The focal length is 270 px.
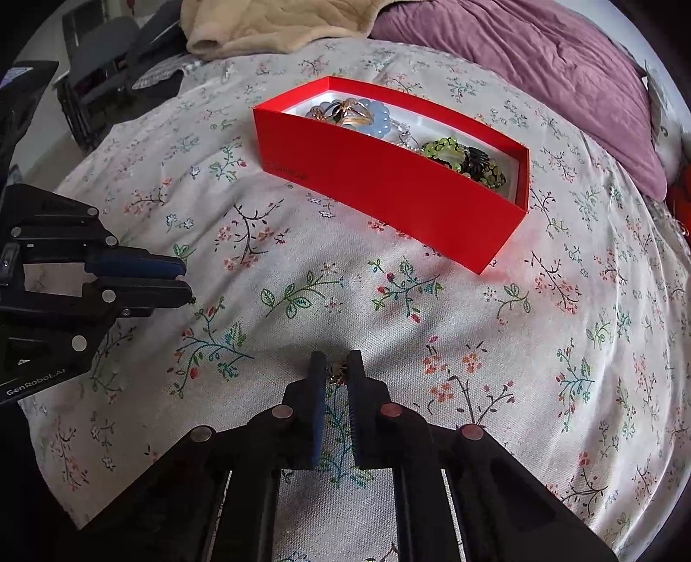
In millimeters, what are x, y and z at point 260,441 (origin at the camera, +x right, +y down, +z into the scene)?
(-22, 42, 64)

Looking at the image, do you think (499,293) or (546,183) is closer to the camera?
(499,293)

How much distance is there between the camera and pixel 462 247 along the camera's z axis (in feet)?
0.466

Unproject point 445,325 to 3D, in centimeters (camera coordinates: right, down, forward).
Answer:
(5.5, 1.7, 12.8)

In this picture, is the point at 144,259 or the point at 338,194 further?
the point at 338,194

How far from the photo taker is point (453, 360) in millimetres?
119

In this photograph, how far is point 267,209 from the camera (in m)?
0.165

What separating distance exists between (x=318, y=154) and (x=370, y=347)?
0.389ft

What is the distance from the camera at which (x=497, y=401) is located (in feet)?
0.352

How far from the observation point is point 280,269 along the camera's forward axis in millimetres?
145

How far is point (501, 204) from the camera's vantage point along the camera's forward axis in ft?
0.349

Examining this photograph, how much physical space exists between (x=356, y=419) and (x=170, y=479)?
0.059 meters

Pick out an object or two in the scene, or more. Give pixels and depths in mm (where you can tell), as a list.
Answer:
- beige blanket (242, 26)
- red box (388, 190): 144 mm
- purple quilt (539, 65)

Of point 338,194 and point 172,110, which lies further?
point 172,110

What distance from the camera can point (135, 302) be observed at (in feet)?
0.323

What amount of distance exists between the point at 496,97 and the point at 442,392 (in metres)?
0.380

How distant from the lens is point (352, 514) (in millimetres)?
83

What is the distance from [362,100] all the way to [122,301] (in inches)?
8.49
